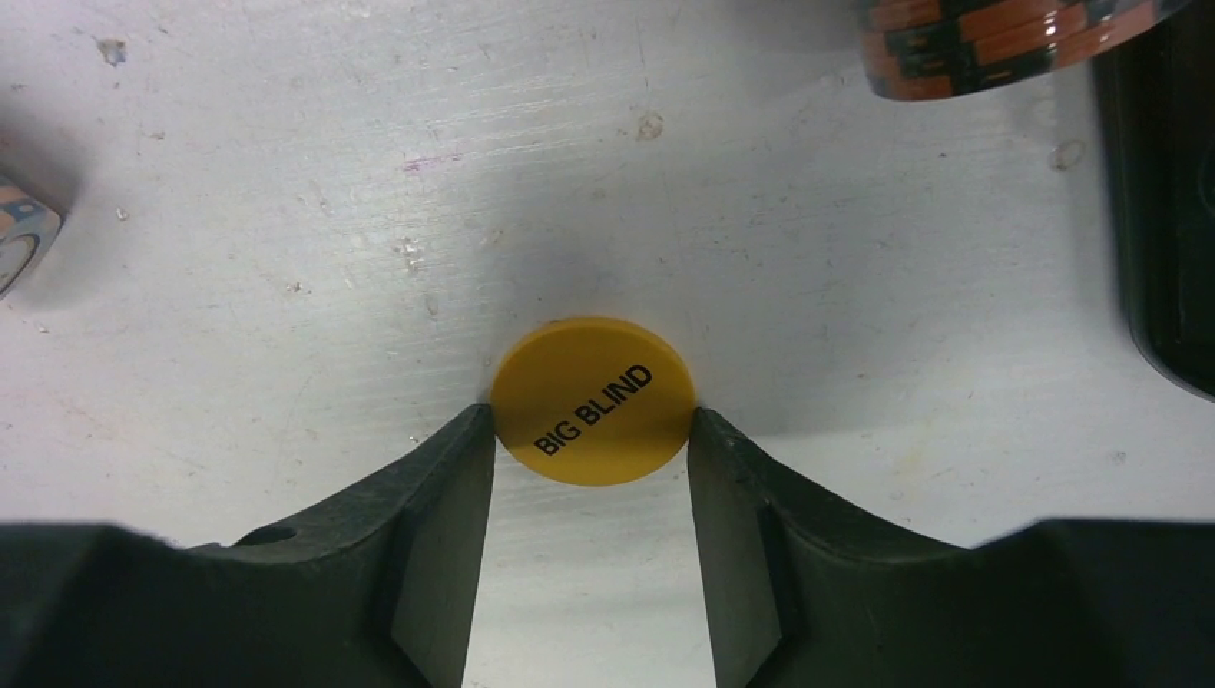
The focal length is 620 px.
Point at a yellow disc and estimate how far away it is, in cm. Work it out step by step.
Position in the image: (592, 397)
Edge pixels: (490, 402), (694, 402)
Apparent size = 694 - 490 = 204 px
Actual size: about 4.7 cm
Depth = focal length * actual size / apparent size = 620 * 4.7 / 204 = 14.3 cm
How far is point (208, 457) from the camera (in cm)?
15.9
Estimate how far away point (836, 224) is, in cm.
12.3
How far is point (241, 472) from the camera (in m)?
0.16
